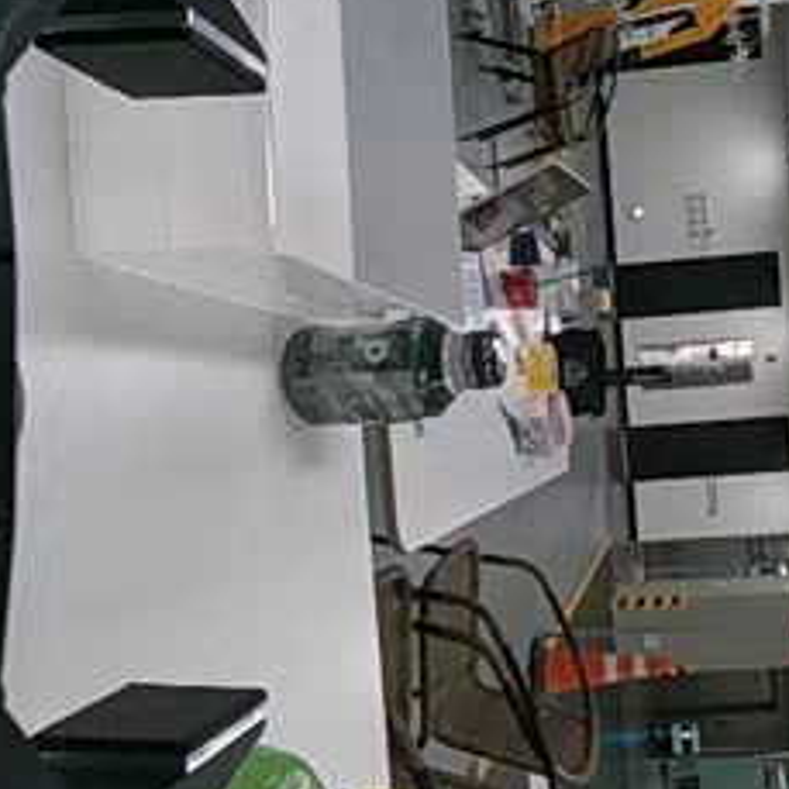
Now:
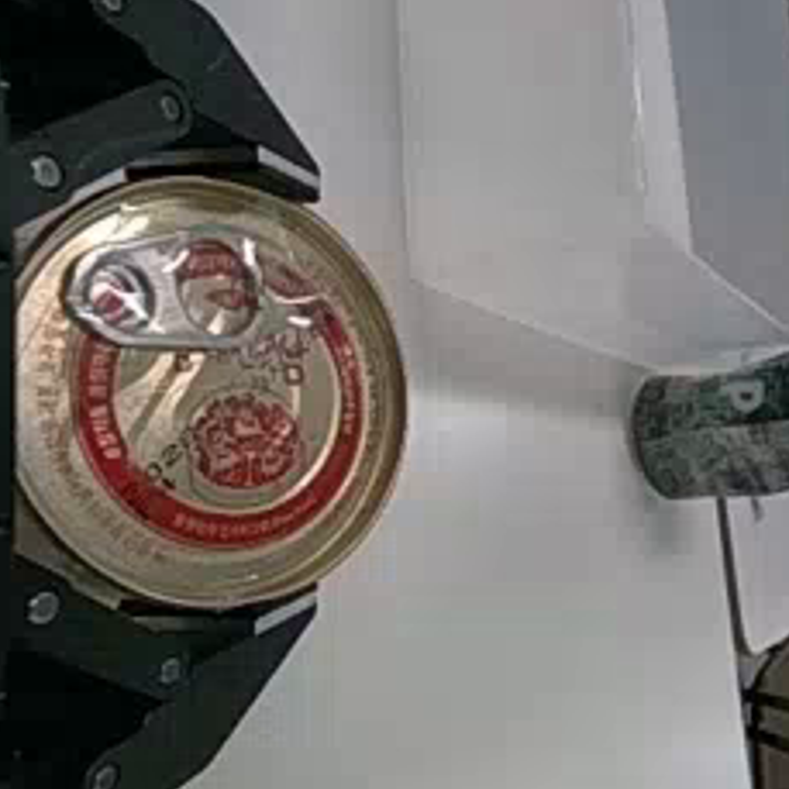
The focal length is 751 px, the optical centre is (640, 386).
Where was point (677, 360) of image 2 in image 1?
[324, 314]
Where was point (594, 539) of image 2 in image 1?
[242, 457]
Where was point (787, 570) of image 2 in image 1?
[447, 480]
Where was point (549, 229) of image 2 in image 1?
[202, 240]
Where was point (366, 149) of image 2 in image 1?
[35, 151]
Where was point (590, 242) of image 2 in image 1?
[234, 254]
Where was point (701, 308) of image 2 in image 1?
[332, 290]
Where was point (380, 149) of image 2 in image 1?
[48, 150]
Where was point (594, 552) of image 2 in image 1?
[242, 468]
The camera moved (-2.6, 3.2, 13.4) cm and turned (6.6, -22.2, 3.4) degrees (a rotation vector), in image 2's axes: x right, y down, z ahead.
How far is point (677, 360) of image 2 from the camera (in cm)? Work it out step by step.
Same point in image 1: (324, 314)
Lens distortion: small
Without the rotation = (324, 314) rotated by (-6.6, 22.2, -3.4) degrees = (632, 413)
Shift in y = 413 - 360 = 53 px
Pixels from centre = 413 - 386 = 27 px
Depth = (focal length * move down - pixels from centre * move ahead) / shift = (751 * 3.2 - 27 * 13.4) / 53 = (2403.2 - 361.8) / 53 = 2041.4 / 53 = 38.5 cm
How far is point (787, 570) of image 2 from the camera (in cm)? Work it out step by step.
Same point in image 1: (447, 480)
Lens distortion: small
Without the rotation = (447, 480) rotated by (-6.6, 22.2, -3.4) degrees = (750, 570)
Shift in x = 750 - 787 = -37 px
Pixels from centre = 750 - 640 = 110 px
Depth = (focal length * move right - pixels from centre * move ahead) / shift = (751 * (-2.6) - 110 * 13.4) / (-37) = (-1952.6 - 1474) / (-37) = -3426.6 / (-37) = 92.6 cm
